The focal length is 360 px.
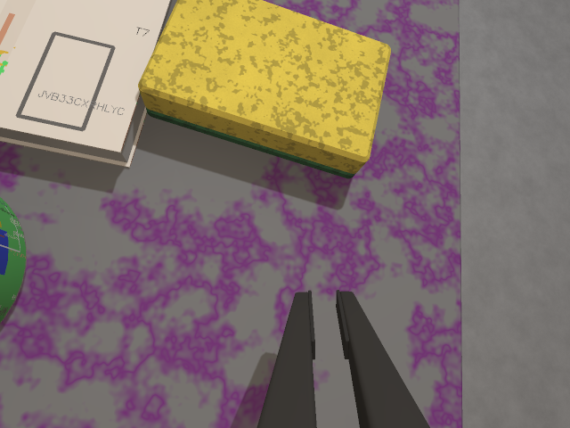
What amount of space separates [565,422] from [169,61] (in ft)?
4.038

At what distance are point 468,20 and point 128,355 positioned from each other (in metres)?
1.507

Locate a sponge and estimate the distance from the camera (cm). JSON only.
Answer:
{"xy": [269, 81], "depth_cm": 17.5}

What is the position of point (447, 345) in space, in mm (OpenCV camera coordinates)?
(81, 65, 179)

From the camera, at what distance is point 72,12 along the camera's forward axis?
0.577 ft

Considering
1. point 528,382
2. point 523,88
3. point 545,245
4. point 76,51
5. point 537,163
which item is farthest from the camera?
point 523,88

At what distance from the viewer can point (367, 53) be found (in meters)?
0.190

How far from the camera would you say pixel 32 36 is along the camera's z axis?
169 mm

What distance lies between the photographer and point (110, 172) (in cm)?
17.5

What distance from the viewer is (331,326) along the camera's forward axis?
17.2 centimetres

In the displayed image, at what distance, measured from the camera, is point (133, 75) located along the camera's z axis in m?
0.172

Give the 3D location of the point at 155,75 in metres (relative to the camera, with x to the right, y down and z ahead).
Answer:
(-0.060, -0.064, 0.166)

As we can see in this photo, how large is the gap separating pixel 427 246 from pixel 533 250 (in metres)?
1.071

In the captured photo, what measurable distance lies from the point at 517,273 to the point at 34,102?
1167mm

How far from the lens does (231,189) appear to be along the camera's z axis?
0.599 feet

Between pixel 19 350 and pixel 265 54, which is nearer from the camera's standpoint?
pixel 19 350

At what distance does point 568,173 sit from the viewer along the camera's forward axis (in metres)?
1.143

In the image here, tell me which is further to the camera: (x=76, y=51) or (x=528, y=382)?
(x=528, y=382)
